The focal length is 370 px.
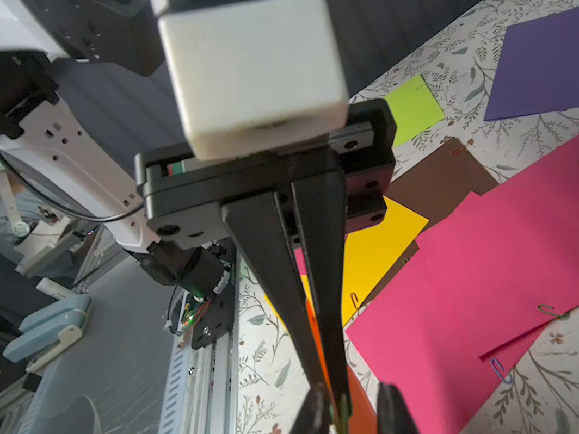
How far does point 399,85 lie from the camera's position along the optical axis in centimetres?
64.7

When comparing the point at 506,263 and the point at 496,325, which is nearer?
the point at 496,325

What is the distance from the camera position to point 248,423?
430 mm

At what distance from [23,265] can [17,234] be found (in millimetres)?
103

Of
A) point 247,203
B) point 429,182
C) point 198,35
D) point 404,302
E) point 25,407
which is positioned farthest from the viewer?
point 25,407

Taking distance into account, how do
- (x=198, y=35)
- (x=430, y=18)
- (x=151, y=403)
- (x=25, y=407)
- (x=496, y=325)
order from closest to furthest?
(x=198, y=35) < (x=496, y=325) < (x=151, y=403) < (x=430, y=18) < (x=25, y=407)

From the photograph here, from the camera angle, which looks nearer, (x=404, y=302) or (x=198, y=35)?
(x=198, y=35)

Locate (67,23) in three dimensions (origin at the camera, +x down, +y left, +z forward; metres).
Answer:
(-0.107, 0.128, 0.239)

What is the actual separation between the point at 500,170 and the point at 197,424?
462mm

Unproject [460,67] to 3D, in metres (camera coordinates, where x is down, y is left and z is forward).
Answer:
(-0.232, -0.284, 0.558)

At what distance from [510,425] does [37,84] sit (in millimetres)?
510

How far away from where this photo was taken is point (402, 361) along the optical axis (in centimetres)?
34.2

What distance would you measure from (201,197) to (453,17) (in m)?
0.770

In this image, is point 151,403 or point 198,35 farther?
point 151,403

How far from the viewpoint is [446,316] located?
1.100 feet

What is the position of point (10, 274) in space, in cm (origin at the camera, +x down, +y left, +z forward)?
(19.5, 101.8, 160.1)

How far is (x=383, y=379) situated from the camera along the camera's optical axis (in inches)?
13.61

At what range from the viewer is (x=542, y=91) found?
0.414 m

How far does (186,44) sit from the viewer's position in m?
0.067

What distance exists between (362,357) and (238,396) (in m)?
0.174

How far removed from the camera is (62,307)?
2.862 ft

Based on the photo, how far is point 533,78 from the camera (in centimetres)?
43.7

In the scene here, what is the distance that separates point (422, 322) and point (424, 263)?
6.4cm
